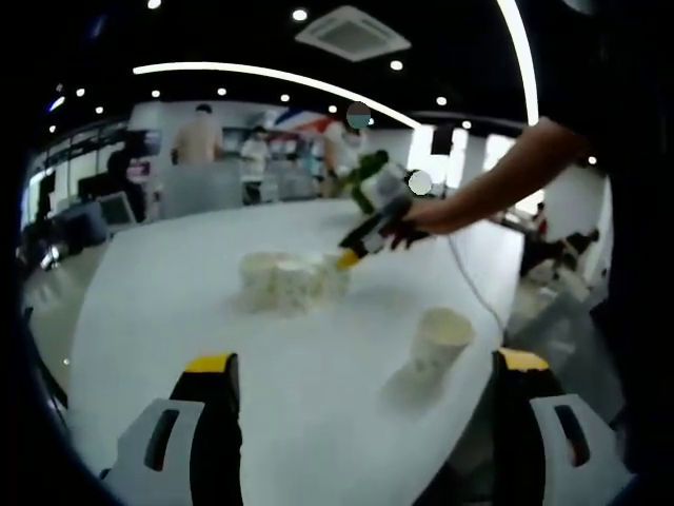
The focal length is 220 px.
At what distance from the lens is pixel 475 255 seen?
2.641 feet

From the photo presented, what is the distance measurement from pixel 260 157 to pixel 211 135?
1.734 metres

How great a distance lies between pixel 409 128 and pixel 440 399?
6.208m

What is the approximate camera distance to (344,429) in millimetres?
192

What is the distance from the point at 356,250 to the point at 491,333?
0.309 meters

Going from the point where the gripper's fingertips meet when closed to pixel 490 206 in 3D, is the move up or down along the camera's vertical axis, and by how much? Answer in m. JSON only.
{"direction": "up", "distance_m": 0.132}

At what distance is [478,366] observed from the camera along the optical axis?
11.54 inches

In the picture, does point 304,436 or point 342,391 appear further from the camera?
point 342,391

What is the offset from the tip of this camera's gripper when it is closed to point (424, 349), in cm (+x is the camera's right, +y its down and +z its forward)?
(7.7, 5.5, 11.9)

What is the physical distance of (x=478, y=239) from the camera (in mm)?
1055

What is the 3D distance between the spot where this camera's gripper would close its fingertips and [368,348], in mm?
211

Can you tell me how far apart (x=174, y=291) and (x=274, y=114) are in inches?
217.75

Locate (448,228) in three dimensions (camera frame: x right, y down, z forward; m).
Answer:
(0.143, -0.052, 0.350)

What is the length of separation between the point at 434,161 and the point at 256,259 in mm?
5584

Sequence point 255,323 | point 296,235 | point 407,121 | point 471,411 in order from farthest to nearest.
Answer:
point 407,121, point 296,235, point 255,323, point 471,411

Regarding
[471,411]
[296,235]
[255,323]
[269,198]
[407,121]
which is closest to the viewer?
[471,411]

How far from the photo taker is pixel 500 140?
390.8 centimetres

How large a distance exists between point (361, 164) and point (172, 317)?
79.6cm

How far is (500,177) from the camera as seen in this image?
0.269 meters

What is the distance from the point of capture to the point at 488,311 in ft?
1.455

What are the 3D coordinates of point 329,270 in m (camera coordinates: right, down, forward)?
(-0.060, 0.020, 0.414)

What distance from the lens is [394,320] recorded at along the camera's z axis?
38.8 cm

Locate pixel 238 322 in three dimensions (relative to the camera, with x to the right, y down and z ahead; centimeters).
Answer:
(-20.2, 10.2, 31.9)

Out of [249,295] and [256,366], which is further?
[249,295]

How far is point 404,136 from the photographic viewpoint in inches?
206.62

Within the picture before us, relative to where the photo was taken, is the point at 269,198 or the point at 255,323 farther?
the point at 269,198

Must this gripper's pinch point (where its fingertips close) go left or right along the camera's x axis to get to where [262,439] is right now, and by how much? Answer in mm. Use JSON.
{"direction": "left", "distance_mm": 100}
